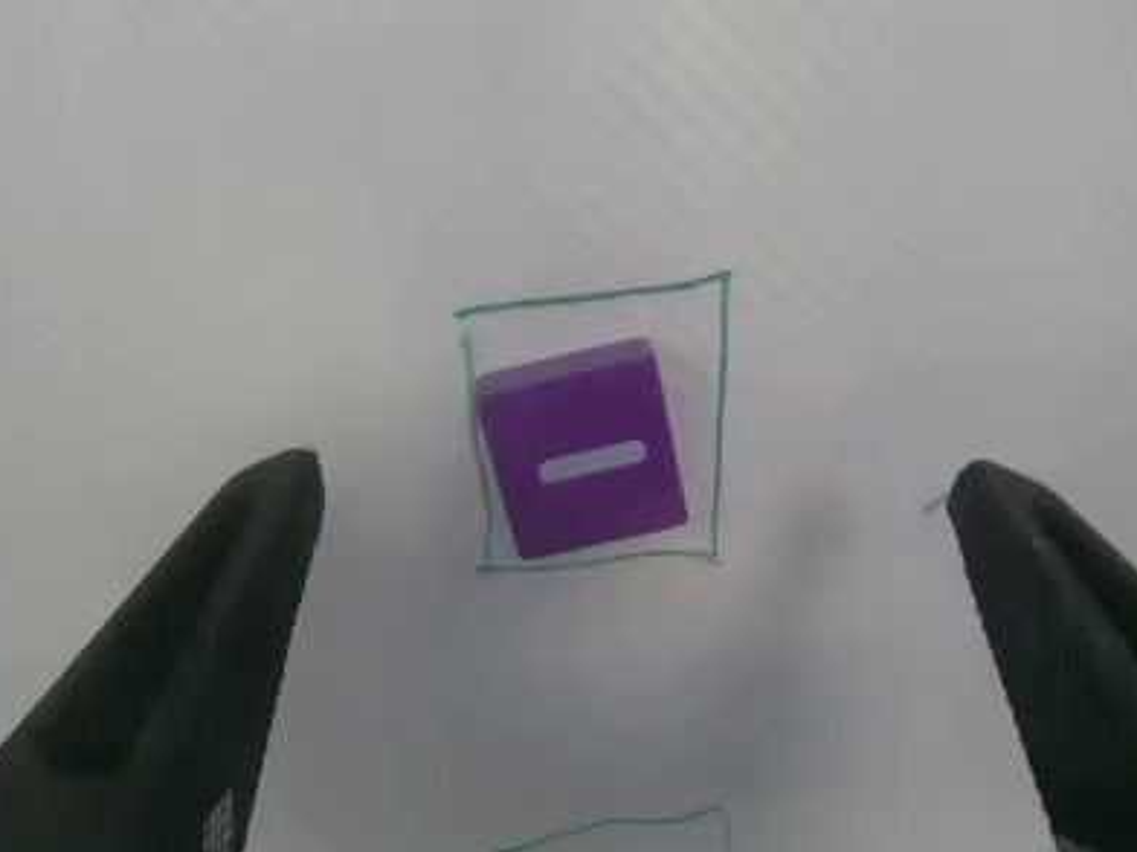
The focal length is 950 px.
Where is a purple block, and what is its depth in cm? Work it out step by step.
Pixel: (572, 407)
Edge pixels: (560, 358), (603, 541)
Apparent size = √((603 - 560)² + (541 - 358)²) = 188 px
Actual size ≈ 3.2 cm
Distance from the camera = focal length × actual size / apparent size = 950 × 3.2 / 188 = 16.2 cm
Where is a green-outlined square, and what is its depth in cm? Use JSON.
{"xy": [720, 276], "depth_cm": 15.9}
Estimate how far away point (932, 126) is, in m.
0.151
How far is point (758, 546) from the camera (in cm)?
17.9
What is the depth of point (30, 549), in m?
0.173
